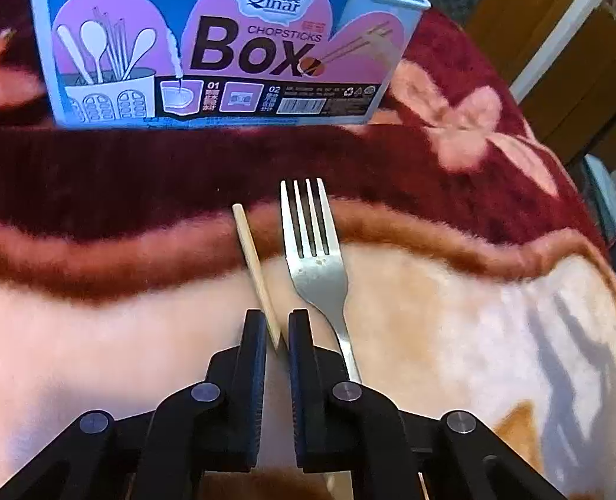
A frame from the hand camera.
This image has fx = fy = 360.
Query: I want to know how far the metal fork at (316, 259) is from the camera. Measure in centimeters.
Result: 14.7
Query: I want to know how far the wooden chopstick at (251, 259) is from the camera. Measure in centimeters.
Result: 13.6
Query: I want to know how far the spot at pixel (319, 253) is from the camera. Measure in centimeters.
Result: 14.8
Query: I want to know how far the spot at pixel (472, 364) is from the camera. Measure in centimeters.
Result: 15.0
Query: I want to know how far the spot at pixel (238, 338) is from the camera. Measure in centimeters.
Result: 12.4
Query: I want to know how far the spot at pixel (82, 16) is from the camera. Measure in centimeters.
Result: 9.5
